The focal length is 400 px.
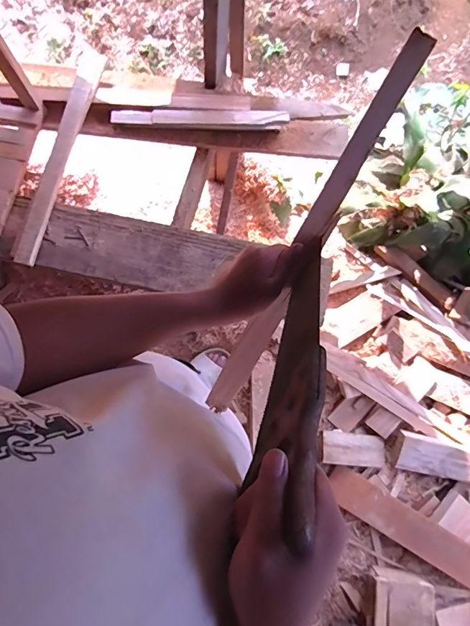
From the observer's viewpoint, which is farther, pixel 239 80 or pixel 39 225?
pixel 239 80

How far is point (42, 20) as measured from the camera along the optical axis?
226.5 centimetres

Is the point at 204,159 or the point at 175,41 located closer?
the point at 204,159

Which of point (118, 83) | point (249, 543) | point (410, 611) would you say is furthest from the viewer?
point (410, 611)

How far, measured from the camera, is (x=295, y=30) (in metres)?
2.307

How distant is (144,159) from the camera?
1399 mm

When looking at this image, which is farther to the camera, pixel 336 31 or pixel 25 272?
pixel 336 31

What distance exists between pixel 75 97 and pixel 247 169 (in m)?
0.601

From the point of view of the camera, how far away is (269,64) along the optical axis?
2346mm

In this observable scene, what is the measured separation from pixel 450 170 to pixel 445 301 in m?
0.437

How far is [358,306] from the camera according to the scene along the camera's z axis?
4.668 feet

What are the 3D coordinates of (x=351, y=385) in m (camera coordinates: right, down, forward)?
(0.384, 0.239, 1.341)

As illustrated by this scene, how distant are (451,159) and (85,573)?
1499 mm

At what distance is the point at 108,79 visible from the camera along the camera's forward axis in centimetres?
97.8

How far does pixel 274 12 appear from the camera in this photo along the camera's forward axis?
228.9cm

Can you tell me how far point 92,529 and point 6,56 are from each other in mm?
925

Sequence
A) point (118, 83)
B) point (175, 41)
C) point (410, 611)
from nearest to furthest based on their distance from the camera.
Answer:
point (118, 83), point (410, 611), point (175, 41)

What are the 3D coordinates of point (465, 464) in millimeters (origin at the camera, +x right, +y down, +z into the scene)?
(751, 493, 1320)

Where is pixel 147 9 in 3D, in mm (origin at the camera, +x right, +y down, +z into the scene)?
(-488, -1695, 2260)

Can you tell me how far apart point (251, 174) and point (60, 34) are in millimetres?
1759

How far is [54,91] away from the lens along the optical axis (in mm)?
944

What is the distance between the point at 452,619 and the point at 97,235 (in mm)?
1595

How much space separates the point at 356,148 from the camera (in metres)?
0.484
